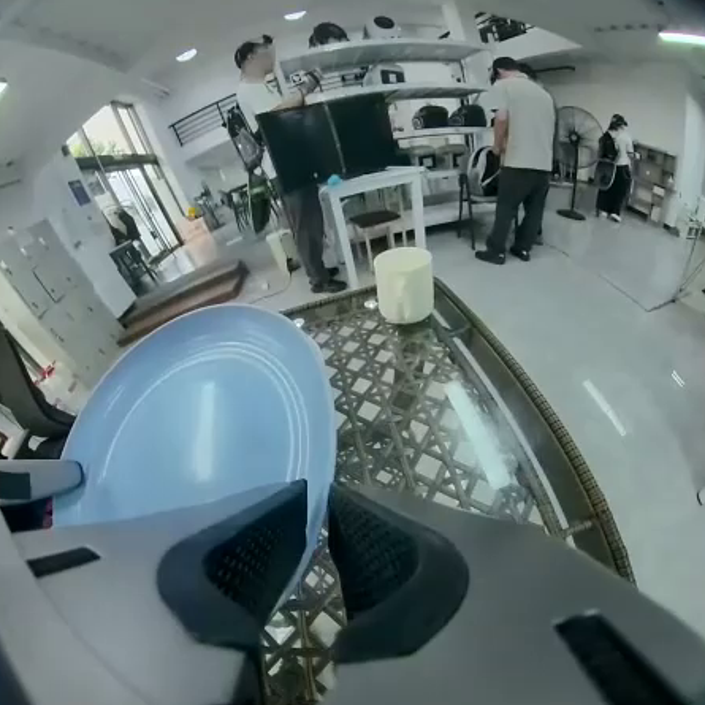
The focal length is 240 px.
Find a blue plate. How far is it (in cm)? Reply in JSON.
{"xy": [197, 420], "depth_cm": 17.6}
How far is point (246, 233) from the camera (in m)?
3.272
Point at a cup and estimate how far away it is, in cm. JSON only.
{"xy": [404, 285], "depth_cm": 29.3}
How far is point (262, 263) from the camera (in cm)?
268.4
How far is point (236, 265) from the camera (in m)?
2.449
